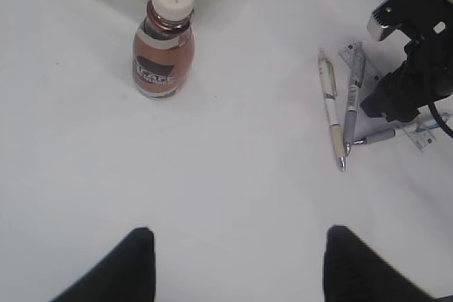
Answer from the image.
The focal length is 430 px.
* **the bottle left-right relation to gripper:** Left.
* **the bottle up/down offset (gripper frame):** 0.023 m up.
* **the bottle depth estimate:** 0.361 m.
